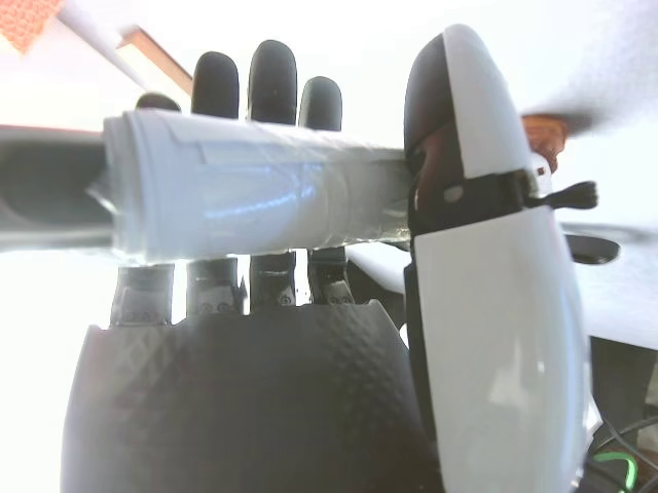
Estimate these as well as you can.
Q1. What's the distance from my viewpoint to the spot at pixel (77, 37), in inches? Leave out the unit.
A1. 10.5

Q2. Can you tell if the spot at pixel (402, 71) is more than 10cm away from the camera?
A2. Yes.

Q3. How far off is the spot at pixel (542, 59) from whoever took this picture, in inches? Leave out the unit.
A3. 6.1

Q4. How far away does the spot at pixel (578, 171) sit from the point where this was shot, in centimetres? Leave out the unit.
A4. 21.4

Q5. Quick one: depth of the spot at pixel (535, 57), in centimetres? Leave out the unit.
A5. 15.5

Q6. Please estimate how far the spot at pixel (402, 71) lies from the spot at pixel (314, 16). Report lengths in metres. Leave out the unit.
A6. 0.059

